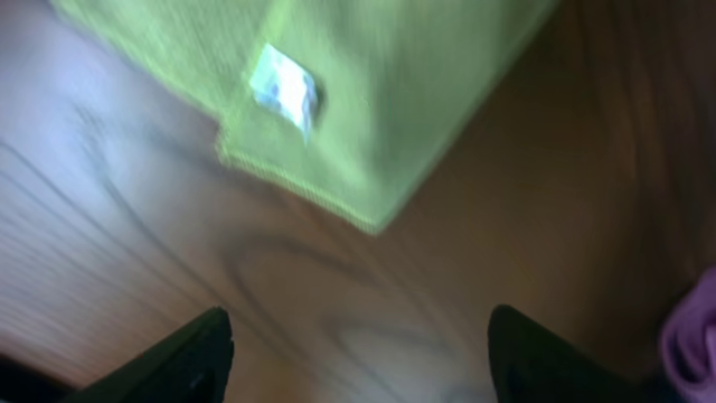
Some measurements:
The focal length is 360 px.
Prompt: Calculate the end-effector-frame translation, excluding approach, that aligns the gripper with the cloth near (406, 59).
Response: Needs 0.027m to the right and 0.059m up to point at the cloth near (406, 59).

